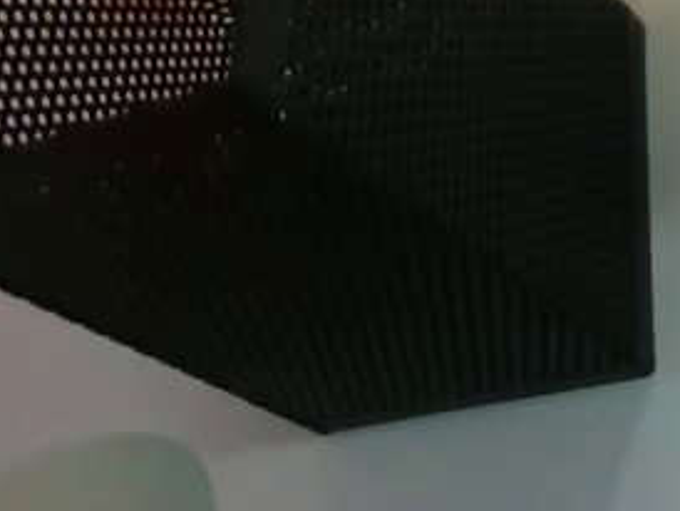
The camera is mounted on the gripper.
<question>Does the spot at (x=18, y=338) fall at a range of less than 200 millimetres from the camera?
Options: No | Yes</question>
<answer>No</answer>
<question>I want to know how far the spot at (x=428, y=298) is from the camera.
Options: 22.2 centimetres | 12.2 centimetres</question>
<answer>22.2 centimetres</answer>
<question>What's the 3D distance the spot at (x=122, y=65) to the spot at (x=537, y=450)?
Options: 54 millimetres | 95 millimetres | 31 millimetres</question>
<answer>95 millimetres</answer>
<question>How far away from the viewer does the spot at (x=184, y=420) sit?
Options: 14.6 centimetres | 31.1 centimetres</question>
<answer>31.1 centimetres</answer>
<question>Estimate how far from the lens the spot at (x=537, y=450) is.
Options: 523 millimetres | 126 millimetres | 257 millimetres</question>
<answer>257 millimetres</answer>
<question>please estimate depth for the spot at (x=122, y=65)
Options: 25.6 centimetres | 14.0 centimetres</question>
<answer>25.6 centimetres</answer>
